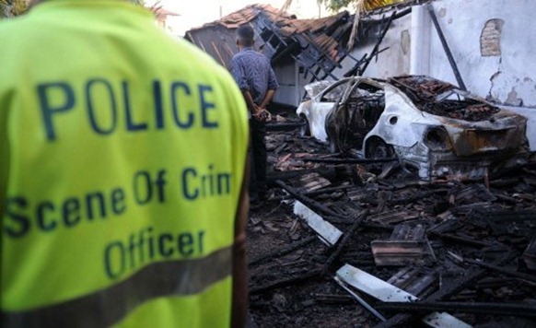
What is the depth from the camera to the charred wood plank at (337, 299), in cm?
374.8
